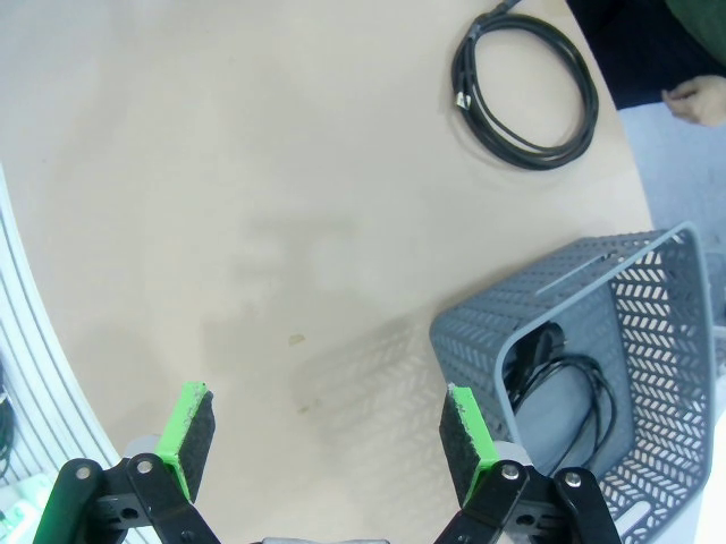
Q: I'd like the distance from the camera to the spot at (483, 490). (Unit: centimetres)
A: 7.9cm.
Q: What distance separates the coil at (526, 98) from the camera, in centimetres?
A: About 34.5cm.
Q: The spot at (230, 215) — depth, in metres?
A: Estimated at 0.299m.
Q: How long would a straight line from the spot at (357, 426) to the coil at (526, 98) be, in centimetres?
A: About 33.7cm, straight-line.
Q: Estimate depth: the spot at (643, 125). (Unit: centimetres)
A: I'd estimate 143.5cm.
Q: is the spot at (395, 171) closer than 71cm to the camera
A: Yes.
